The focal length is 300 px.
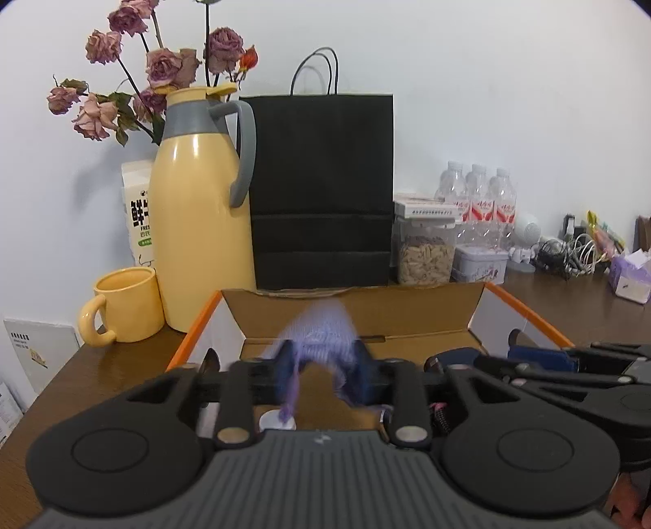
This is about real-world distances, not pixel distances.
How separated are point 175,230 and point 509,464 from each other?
1.194 feet

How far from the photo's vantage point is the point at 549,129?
54.9 cm

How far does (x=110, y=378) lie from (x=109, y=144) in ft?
1.707

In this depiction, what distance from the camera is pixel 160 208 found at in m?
0.321

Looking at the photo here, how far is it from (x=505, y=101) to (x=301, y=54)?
1.529 feet

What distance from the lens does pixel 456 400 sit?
77 millimetres

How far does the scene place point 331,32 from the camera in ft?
1.538

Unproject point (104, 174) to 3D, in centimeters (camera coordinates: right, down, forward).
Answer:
(-48.9, -21.8, 52.3)

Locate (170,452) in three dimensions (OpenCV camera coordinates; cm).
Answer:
(-3.2, 3.8, 4.9)

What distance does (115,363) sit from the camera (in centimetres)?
29.3

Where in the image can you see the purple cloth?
(321, 337)

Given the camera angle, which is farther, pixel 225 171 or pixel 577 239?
pixel 577 239

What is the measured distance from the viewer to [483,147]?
0.566m

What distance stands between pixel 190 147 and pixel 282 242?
8.85 inches

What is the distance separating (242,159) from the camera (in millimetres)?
309

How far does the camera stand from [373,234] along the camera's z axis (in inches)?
19.45

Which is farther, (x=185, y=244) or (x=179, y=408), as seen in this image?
(x=185, y=244)

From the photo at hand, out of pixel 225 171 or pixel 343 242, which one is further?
pixel 343 242
